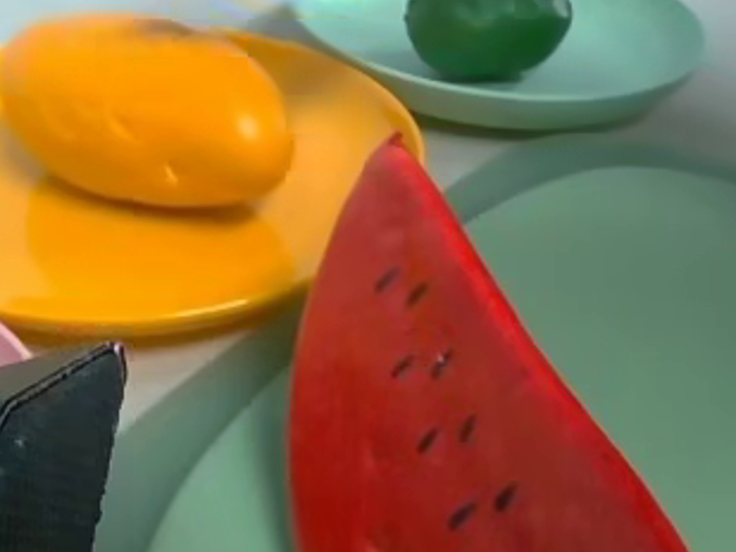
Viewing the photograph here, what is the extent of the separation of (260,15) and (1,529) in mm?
440

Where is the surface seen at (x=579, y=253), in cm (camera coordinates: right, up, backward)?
(7.1, 0.8, -31.7)

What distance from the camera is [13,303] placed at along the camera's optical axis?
0.267m

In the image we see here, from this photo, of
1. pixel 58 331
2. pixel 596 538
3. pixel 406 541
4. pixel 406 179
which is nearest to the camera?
pixel 596 538

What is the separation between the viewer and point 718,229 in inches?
13.20

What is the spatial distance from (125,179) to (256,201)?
0.044 metres

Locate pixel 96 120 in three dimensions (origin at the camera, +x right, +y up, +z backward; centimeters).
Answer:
(-8.8, 5.1, -30.5)

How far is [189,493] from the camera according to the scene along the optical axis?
221mm

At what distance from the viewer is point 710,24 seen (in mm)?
515

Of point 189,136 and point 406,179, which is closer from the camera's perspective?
point 406,179

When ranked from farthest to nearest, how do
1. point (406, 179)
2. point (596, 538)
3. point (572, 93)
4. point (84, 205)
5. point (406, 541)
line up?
point (572, 93)
point (84, 205)
point (406, 179)
point (406, 541)
point (596, 538)

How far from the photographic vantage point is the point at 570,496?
0.120m

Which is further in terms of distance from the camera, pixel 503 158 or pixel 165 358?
pixel 503 158

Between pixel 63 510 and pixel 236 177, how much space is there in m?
0.230

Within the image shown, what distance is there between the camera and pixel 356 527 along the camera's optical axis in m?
0.158

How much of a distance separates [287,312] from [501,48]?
0.608 feet

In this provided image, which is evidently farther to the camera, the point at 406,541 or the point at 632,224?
the point at 632,224

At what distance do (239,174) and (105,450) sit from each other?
0.216 metres

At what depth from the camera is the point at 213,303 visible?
0.865 feet

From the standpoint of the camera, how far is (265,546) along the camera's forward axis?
21.0 centimetres

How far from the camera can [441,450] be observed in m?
0.146

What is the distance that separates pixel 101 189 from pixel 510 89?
0.190 m

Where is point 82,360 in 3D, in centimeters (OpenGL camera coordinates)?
(-2.8, -0.8, -9.2)
